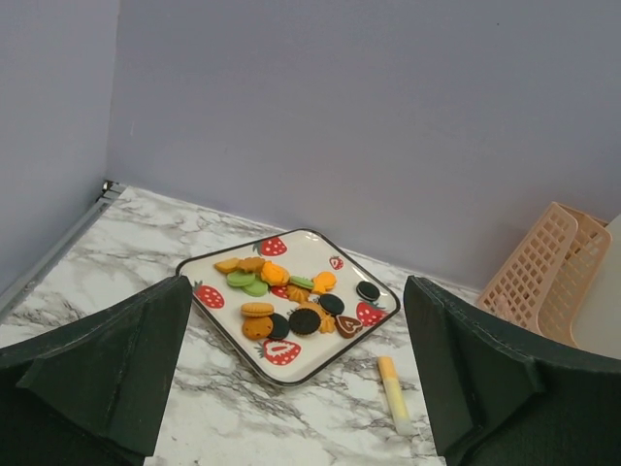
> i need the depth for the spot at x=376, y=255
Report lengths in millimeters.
865mm
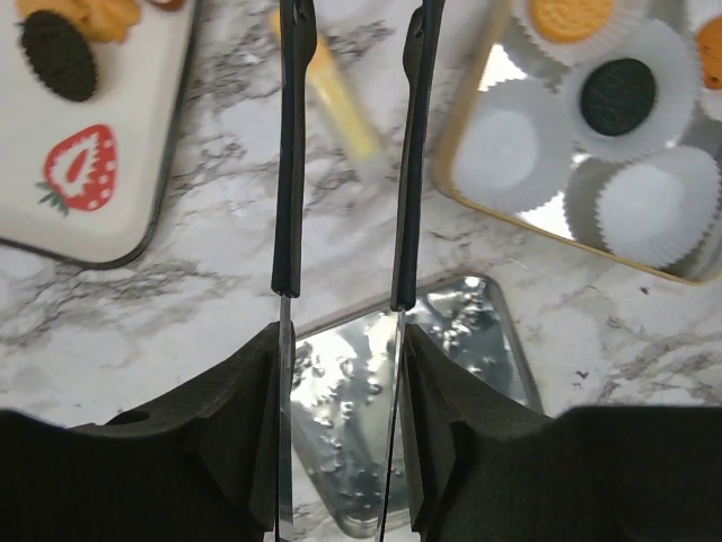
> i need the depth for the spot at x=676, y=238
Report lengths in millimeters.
293mm
